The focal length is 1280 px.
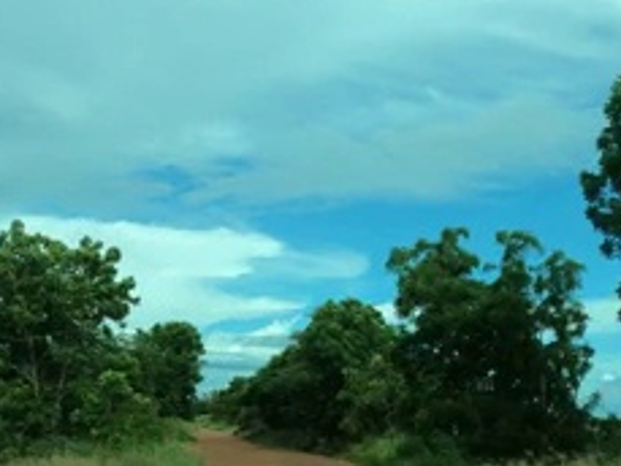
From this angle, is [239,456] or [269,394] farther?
[269,394]

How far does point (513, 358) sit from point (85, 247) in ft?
34.8

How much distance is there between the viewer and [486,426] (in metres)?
31.1

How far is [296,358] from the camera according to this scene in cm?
6209

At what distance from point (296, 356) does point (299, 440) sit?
16.1 ft

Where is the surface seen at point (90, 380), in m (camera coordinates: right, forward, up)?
(-4.87, 28.53, -3.29)

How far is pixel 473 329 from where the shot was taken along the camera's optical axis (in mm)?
31420

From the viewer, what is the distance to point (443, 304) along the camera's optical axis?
32.2 m

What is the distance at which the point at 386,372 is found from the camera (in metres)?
46.1

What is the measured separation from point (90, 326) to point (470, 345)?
9503 millimetres

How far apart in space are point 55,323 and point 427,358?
9881 millimetres

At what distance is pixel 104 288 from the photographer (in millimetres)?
29088

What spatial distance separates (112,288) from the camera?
96.4 feet

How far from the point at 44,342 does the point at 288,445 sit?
38.8 meters

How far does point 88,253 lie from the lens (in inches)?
1146

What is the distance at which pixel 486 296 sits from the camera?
3141cm

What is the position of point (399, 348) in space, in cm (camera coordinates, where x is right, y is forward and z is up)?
(240, 3400, -309)

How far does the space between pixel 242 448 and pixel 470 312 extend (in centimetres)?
3432

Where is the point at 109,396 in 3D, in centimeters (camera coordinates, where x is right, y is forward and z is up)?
(-453, 2904, -372)
